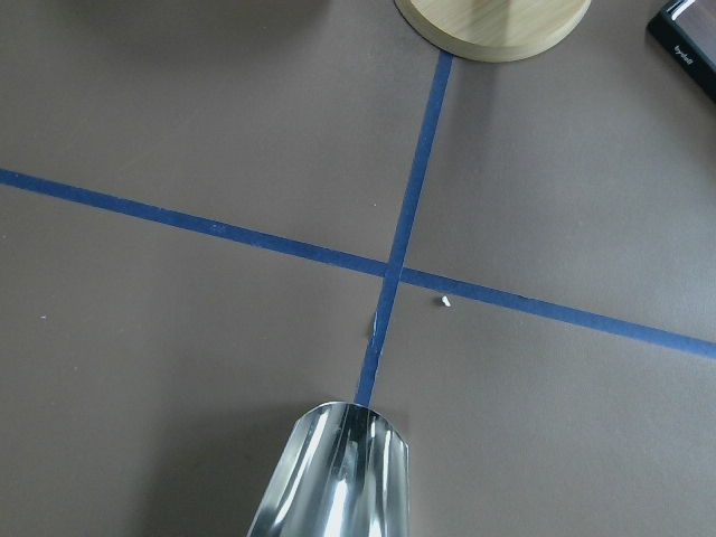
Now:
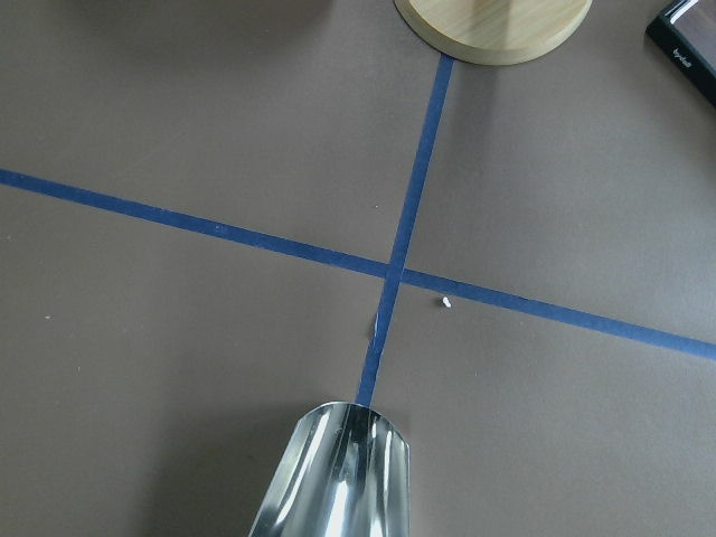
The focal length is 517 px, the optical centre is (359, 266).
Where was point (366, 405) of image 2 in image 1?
[365, 405]
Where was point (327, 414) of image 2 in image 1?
[326, 414]
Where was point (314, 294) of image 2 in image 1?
[313, 293]
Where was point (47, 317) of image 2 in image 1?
[43, 316]
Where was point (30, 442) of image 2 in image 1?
[27, 442]
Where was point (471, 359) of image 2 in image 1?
[471, 359]
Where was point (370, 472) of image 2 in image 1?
[369, 472]
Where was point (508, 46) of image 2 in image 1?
[508, 43]
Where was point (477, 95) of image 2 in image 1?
[476, 92]
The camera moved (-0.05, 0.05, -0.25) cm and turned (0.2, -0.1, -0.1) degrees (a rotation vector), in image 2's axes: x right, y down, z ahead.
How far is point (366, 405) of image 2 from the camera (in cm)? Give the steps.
In image 1: (365, 405)
Lens distortion: small
Without the rotation = (365, 405) rotated by (-0.2, 0.1, 0.1) degrees = (366, 407)
Disparity in y = 407 - 405 = 2 px, too small to triangulate
Estimated depth ≈ 33.7 cm
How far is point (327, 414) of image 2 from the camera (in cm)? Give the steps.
In image 1: (326, 414)
Lens distortion: small
Without the rotation = (326, 414) rotated by (-0.2, 0.1, 0.1) degrees = (327, 416)
Disparity in y = 416 - 414 = 2 px, too small to triangulate
Estimated depth ≈ 32.6 cm
